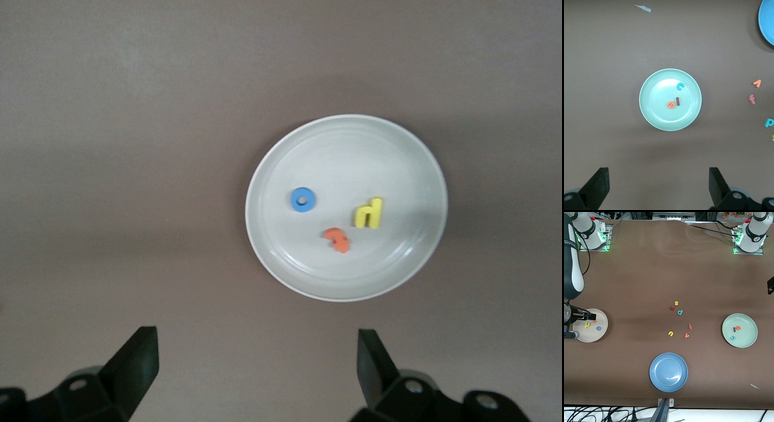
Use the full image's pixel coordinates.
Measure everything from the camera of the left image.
Q1. Can you estimate how wide the beige plate at pixel (351, 159) actually is? Tell me briefly.
A1. Roughly 0.198 m.

